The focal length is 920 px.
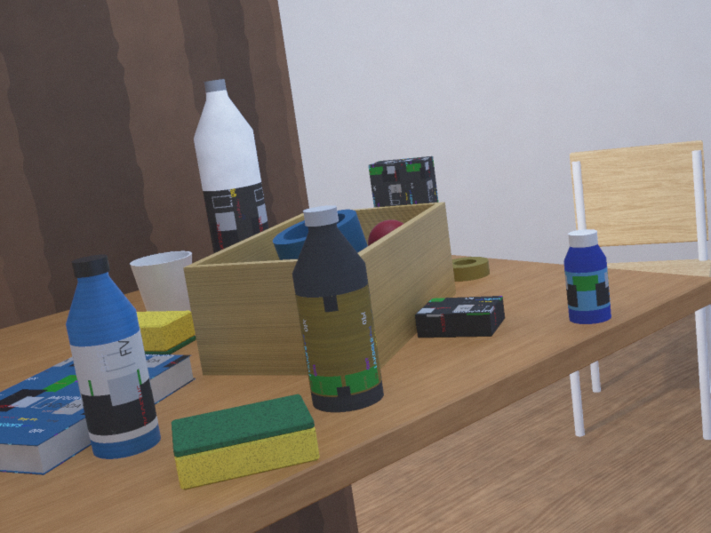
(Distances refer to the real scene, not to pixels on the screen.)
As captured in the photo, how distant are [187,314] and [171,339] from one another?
0.044 m

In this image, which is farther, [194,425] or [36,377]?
[36,377]

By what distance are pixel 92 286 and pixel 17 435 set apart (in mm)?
153

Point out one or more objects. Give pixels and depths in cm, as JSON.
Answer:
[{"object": "bottle", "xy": [228, 171], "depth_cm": 132.4}, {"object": "cup", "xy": [163, 281], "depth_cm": 121.0}, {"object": "sponge", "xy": [243, 441], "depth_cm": 70.8}]

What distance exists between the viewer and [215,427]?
734mm

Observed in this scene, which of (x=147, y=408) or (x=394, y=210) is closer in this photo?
(x=147, y=408)

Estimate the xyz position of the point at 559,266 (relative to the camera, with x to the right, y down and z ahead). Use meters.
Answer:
(0.276, 0.001, 1.242)

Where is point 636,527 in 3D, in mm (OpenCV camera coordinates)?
(711, 660, 2316)

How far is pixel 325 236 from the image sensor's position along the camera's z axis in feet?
2.647

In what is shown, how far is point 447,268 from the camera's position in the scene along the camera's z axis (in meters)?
1.150

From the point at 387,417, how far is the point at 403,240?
26.6 cm

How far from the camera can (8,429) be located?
2.689ft

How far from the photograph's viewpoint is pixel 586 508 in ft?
8.019

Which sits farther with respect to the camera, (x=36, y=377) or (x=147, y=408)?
(x=36, y=377)

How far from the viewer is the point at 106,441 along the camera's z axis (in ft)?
2.581

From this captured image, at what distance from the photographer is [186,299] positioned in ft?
4.053

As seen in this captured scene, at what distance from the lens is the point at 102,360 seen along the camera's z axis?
0.770m

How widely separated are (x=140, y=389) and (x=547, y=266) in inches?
25.78
